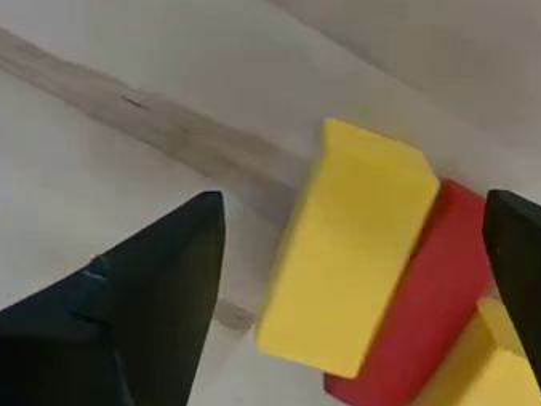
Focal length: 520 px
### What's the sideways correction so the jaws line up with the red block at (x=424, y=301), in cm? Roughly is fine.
right 2 cm

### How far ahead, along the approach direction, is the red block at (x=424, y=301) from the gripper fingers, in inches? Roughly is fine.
1 in

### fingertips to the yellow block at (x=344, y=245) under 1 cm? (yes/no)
no

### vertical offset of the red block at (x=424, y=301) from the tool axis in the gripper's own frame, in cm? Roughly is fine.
down 4 cm

